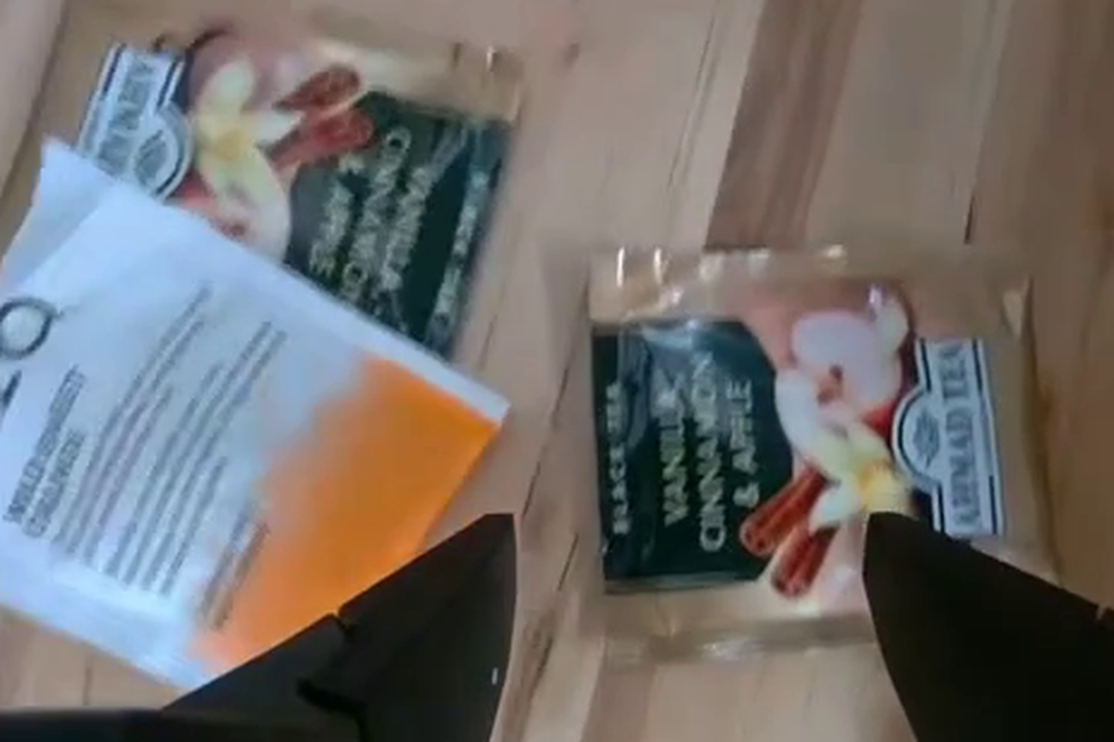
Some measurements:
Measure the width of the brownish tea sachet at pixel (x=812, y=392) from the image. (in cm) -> 7.4 centimetres
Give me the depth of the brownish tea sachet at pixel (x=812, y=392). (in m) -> 0.129 metres
